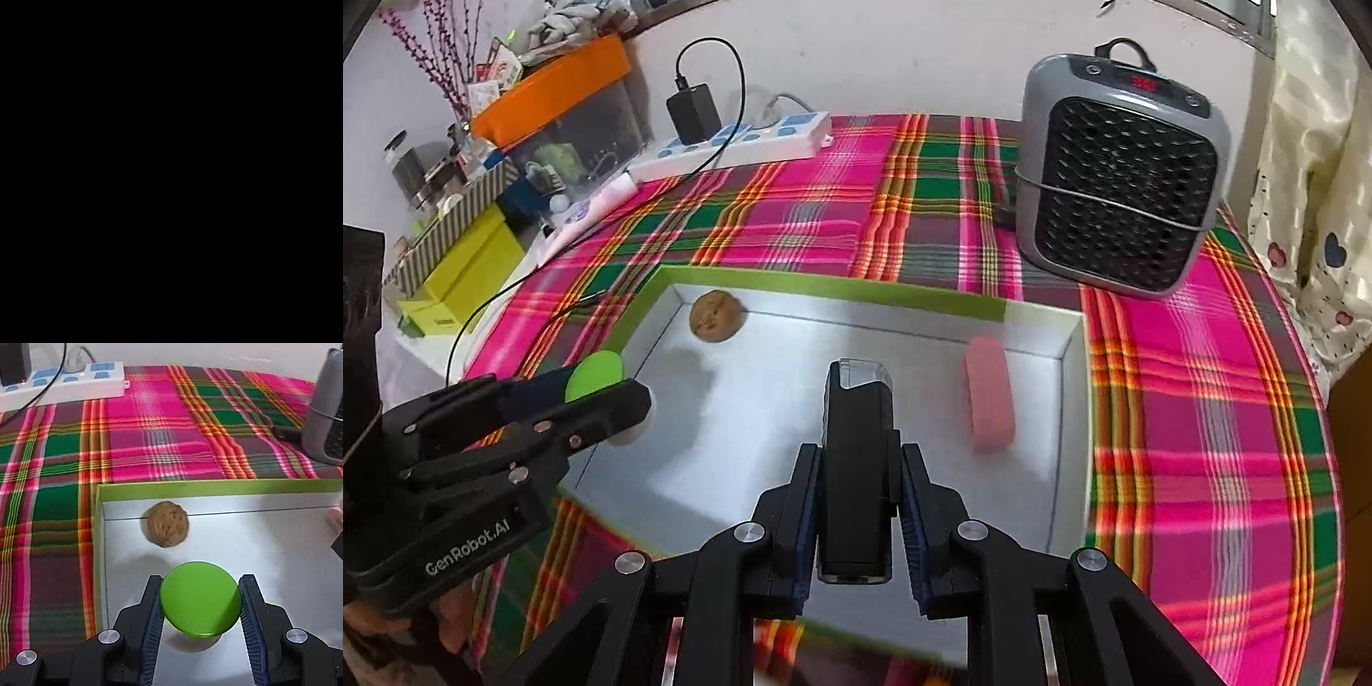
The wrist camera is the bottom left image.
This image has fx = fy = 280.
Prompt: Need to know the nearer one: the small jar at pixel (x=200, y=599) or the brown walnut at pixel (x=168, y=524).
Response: the small jar

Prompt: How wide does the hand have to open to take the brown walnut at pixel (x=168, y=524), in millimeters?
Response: 26 mm

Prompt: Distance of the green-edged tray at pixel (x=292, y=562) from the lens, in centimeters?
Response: 19.7 cm

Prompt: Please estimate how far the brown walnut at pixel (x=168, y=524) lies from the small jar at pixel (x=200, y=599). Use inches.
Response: 3.1 in

